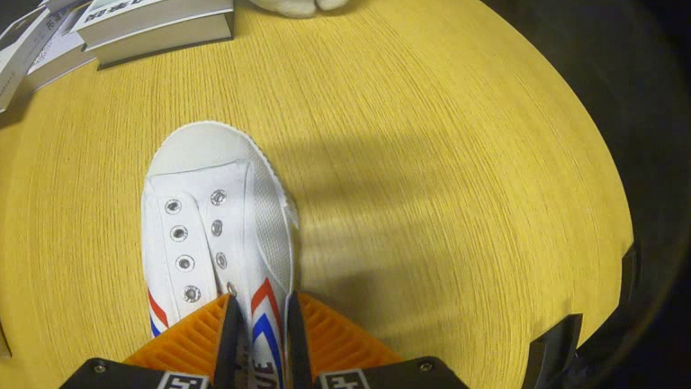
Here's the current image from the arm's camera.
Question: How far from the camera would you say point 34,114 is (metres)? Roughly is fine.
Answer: 0.19

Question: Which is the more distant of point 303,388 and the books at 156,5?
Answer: books at 156,5

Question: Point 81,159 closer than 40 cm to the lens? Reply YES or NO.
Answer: YES

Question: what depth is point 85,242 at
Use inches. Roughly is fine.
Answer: 6

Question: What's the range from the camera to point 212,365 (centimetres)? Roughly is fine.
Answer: 8

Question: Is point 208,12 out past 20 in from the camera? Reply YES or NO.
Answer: NO

